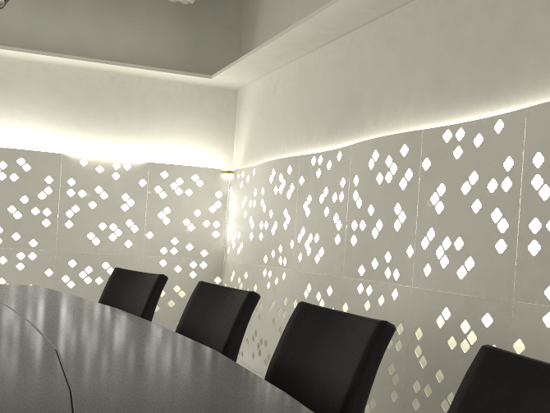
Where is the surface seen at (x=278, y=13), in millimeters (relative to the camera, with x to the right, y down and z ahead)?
(20, -1250, 4825)

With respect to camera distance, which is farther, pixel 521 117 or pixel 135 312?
pixel 135 312

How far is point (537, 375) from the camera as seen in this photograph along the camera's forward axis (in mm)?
1072

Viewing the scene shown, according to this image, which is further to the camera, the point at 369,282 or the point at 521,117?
the point at 369,282

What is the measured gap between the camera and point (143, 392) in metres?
1.10

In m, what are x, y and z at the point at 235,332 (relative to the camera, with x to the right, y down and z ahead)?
(-0.11, 0.37, 2.08)

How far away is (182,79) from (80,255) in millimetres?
1442

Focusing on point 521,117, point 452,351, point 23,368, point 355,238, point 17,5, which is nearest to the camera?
point 23,368

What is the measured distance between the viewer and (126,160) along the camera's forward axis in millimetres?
4989

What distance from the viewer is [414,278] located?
303 centimetres

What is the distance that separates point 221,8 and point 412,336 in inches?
129

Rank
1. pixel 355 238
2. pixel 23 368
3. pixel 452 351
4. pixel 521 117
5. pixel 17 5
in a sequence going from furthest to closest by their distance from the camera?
1. pixel 17 5
2. pixel 355 238
3. pixel 452 351
4. pixel 521 117
5. pixel 23 368

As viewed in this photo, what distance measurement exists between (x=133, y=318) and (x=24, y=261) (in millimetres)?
2900

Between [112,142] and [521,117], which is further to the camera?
[112,142]

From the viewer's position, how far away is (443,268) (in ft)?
9.29

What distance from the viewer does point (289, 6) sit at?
15.3ft

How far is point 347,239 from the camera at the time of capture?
11.7 ft

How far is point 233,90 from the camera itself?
5441 mm

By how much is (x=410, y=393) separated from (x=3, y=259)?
9.84ft

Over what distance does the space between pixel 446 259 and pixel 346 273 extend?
708 millimetres

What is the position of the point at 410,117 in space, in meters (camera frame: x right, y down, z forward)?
(0.59, -0.39, 3.30)

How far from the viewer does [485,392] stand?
1.14m

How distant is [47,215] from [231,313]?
3.08 metres
